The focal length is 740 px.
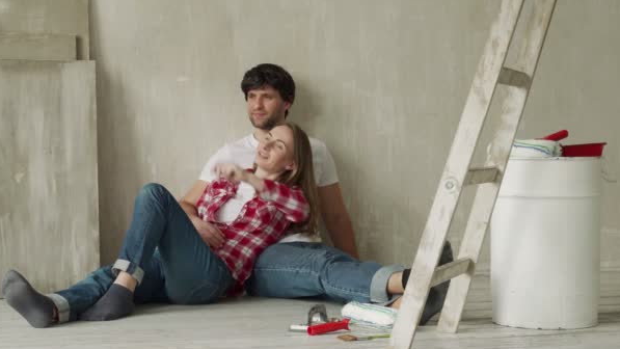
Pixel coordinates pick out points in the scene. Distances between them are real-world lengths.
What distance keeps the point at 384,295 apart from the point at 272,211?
2.30 feet

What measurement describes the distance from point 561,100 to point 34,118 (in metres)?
2.57

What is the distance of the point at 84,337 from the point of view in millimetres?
2349

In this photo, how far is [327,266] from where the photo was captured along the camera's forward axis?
289 centimetres

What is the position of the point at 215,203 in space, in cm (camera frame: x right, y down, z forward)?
(-41, 12, 319)

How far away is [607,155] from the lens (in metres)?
3.86

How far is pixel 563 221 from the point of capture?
93.4 inches

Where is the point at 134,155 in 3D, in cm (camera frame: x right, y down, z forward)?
(-83, -9, 350)

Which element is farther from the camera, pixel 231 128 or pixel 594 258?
pixel 231 128

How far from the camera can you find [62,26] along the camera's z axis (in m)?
3.33

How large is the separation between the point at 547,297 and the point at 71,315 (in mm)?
1609

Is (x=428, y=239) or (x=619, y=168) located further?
(x=619, y=168)

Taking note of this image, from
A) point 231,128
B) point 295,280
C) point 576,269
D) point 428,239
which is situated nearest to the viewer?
point 428,239

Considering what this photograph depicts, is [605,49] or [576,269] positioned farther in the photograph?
[605,49]

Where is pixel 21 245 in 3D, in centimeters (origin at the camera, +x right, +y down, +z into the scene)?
(-126, 31, 322)

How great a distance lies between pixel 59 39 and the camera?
3298mm

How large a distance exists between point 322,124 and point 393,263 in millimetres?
787

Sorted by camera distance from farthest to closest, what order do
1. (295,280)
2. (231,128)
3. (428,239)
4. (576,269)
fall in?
(231,128)
(295,280)
(576,269)
(428,239)

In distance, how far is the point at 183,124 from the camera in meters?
3.53

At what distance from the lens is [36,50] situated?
3271mm

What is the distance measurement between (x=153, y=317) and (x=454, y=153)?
130 cm

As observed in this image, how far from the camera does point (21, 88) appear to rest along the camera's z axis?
3.23m

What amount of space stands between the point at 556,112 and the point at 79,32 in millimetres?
2384
